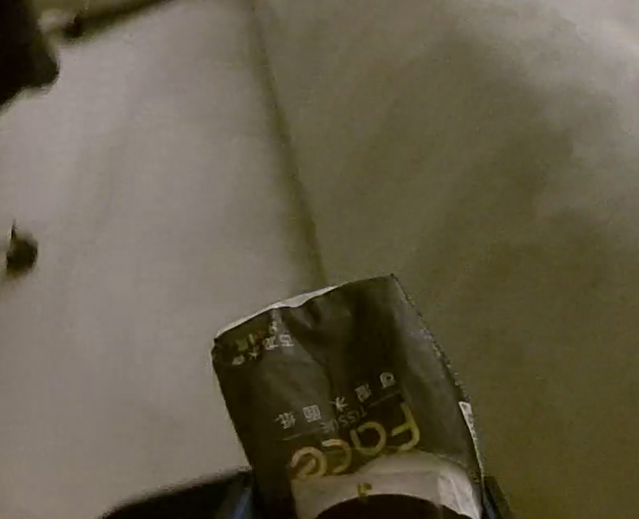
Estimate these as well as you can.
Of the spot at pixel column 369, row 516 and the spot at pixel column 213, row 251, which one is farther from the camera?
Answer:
The spot at pixel column 213, row 251.
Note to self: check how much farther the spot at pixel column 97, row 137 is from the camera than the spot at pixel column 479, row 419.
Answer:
Roughly 52.0 cm.
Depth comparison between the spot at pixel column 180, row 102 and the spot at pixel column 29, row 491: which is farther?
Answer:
The spot at pixel column 180, row 102.
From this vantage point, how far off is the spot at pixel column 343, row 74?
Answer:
Roughly 43.2 cm.
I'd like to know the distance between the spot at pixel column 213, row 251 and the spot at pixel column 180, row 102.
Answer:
Roughly 33.3 cm.
